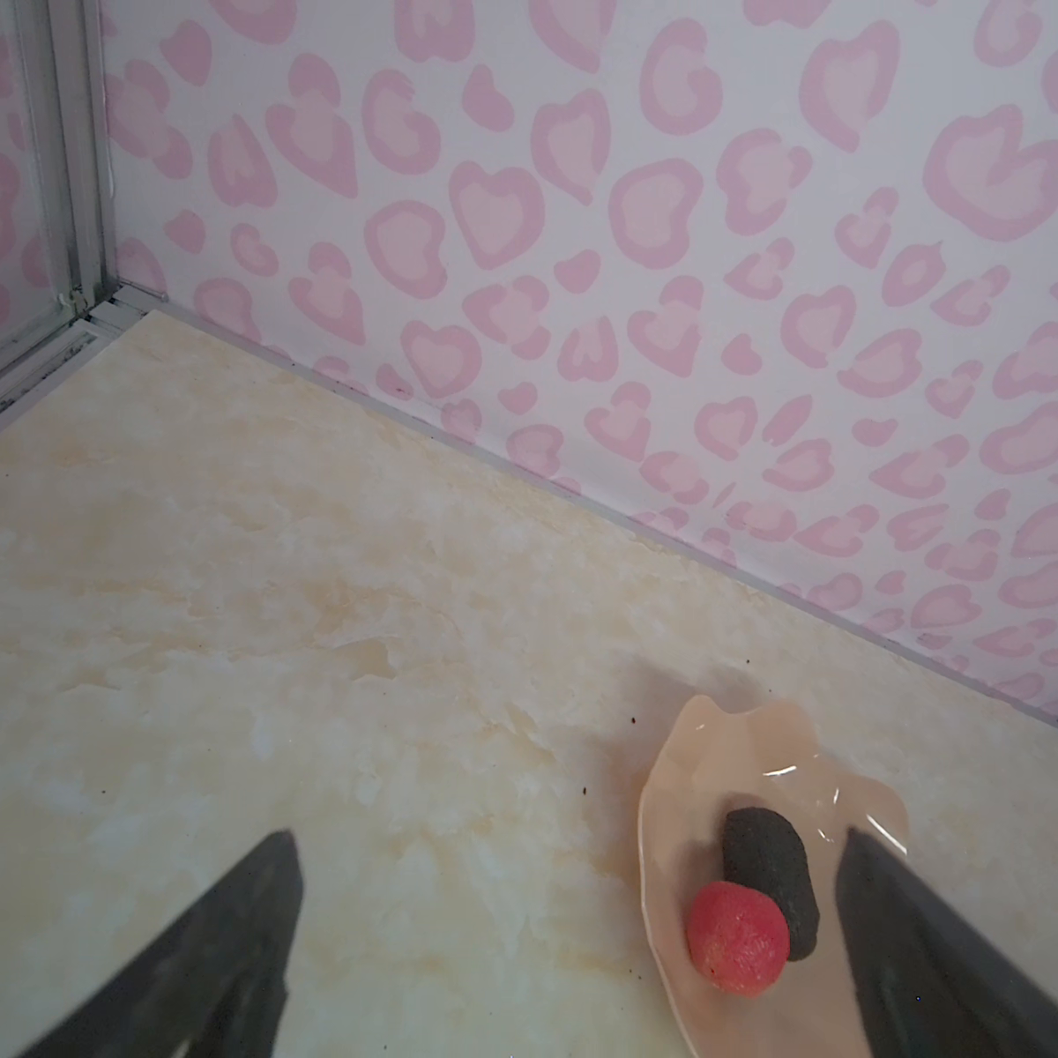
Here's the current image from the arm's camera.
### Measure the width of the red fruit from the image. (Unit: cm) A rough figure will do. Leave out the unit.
6

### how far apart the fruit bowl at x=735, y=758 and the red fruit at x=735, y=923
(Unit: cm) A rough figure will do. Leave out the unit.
12

